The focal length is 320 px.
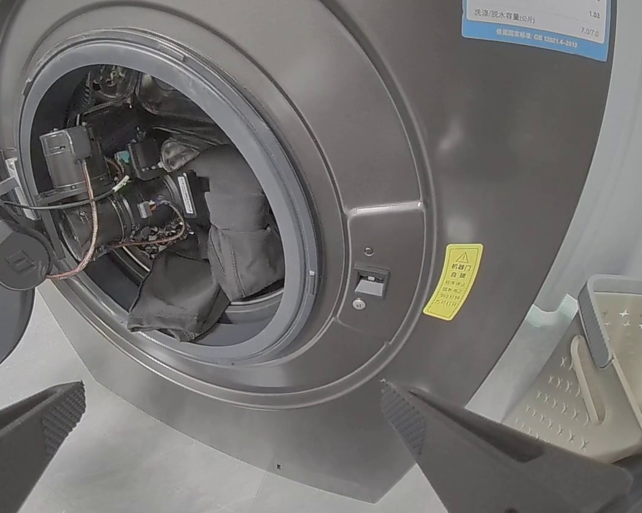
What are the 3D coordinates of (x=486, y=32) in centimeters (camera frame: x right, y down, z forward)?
(7.2, -8.5, 10.9)

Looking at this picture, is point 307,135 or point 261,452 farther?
point 261,452

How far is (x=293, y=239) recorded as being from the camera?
197 millimetres

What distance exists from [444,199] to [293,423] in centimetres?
29.6

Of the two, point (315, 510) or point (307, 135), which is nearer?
point (307, 135)

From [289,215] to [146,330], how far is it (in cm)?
26.6

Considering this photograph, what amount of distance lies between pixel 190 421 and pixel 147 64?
50.9cm

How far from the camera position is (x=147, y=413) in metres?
0.533

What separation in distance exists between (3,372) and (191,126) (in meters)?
0.779

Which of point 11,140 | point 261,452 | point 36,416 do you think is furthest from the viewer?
point 261,452

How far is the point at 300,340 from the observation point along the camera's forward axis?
26.0cm

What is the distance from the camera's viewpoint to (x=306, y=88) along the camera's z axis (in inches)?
5.79

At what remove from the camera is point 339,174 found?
0.567 feet

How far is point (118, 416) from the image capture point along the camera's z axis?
0.525 metres

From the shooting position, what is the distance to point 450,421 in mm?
79

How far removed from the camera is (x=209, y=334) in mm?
338

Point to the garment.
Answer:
[227, 236]

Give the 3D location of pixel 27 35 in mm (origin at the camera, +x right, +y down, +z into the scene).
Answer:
(-221, -178, 144)
